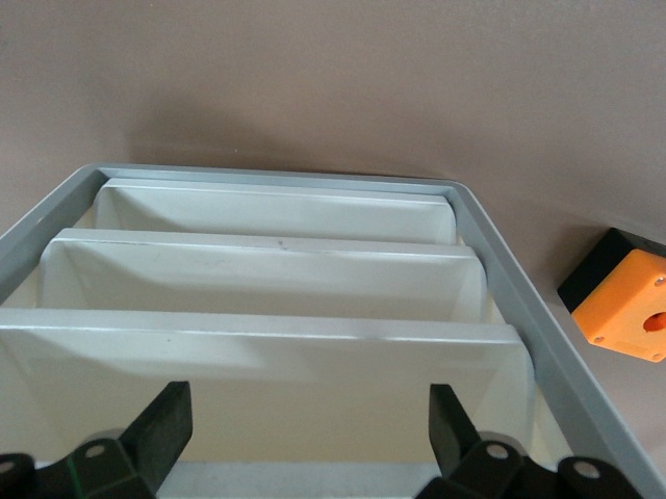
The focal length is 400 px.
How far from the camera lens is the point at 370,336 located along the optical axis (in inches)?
7.32

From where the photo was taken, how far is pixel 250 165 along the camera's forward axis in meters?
0.309

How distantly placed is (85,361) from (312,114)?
20.5 centimetres

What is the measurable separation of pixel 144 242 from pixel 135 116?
0.108 m

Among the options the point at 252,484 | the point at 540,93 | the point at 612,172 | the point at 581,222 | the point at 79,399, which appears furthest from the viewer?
the point at 581,222

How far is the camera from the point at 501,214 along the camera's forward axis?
32.9 centimetres

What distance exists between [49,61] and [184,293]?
182mm

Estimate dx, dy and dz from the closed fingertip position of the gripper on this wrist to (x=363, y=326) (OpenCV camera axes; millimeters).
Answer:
(23, -28, 26)

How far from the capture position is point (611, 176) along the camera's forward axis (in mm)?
307

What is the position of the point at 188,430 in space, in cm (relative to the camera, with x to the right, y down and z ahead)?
(-5.5, 6.6, 14.8)

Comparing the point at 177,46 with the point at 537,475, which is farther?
the point at 177,46

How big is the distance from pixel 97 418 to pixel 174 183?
6.31 inches

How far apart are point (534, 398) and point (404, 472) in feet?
0.243

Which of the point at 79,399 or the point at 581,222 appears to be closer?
the point at 79,399

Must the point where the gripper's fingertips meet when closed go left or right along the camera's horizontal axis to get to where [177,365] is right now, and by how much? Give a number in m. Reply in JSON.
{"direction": "left", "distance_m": 0.067}

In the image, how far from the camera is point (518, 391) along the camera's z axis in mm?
185

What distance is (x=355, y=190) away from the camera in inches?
11.93

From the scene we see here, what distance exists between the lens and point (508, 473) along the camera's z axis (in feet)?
0.314

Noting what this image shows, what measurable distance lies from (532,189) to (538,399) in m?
0.191

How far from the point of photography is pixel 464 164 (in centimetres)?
30.5

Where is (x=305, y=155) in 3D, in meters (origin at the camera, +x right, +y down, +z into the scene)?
(-0.023, -0.074, 0.303)

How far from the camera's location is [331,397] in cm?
20.9

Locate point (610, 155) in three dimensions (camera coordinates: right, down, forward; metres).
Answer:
(0.204, -0.073, 0.297)

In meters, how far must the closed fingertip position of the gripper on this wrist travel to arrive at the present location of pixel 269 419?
0.068

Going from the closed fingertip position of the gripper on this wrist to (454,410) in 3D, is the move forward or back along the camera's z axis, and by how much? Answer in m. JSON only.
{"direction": "back", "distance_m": 0.037}

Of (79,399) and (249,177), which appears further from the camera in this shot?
(249,177)

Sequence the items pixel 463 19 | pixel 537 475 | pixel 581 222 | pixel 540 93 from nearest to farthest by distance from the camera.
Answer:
1. pixel 537 475
2. pixel 463 19
3. pixel 540 93
4. pixel 581 222
